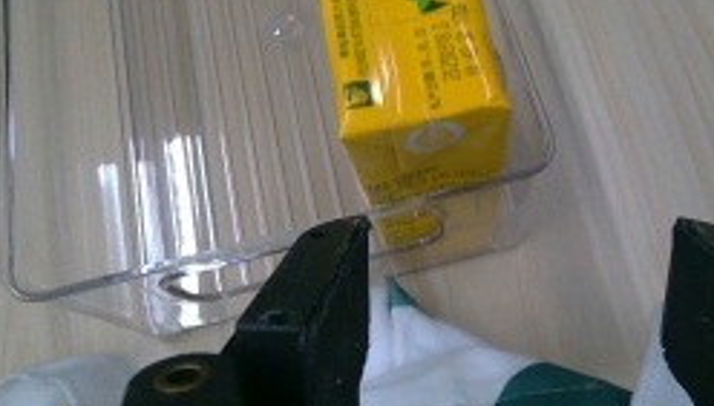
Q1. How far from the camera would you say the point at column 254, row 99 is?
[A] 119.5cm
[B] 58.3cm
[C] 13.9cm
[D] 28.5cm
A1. [D]

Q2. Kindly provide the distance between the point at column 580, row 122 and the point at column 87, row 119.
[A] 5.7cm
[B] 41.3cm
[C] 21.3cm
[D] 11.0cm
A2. [C]

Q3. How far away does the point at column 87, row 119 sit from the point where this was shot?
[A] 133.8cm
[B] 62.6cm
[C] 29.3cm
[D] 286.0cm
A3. [C]

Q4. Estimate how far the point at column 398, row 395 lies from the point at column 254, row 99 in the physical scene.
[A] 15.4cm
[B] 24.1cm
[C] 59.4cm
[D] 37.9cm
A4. [A]

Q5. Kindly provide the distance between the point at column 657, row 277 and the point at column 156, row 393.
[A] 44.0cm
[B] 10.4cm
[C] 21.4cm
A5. [C]

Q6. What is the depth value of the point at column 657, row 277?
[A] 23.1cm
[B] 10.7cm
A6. [A]

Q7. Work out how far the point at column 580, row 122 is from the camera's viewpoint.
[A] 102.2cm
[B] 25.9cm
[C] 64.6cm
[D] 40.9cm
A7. [B]

